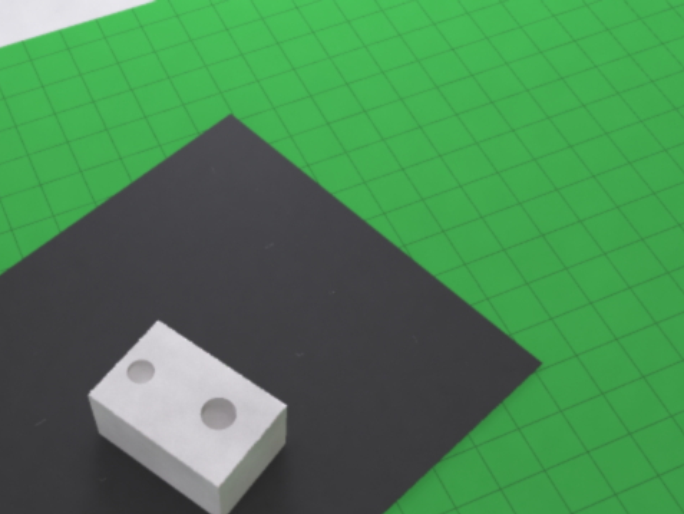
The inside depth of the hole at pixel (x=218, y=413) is 8 mm.
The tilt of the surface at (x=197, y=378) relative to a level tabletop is 0°.
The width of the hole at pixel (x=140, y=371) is 14 mm.
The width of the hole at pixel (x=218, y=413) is 18 mm.
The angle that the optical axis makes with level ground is 54°.
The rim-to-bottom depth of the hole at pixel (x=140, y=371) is 4 mm.
